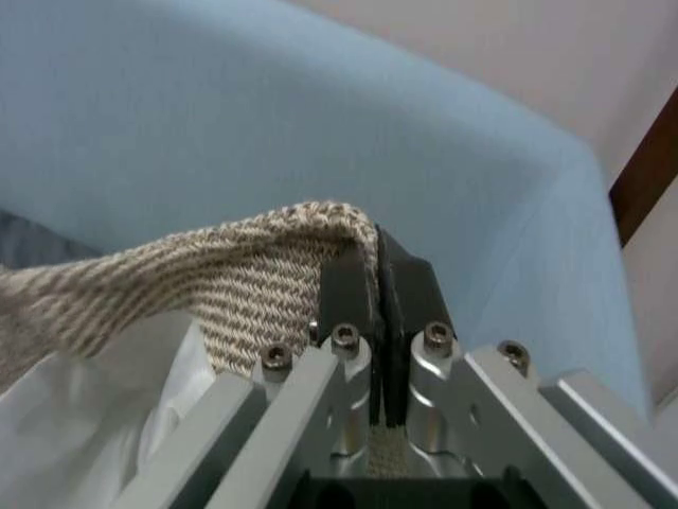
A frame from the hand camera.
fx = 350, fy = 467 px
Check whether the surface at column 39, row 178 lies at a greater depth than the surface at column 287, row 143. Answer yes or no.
yes

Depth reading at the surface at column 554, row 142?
Maybe 475 mm.

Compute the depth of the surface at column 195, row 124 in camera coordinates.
It's about 526 mm away.

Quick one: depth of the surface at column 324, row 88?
Roughly 487 mm from the viewpoint.

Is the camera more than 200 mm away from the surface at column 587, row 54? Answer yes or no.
yes

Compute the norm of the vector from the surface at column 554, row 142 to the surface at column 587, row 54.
Roughly 131 mm.

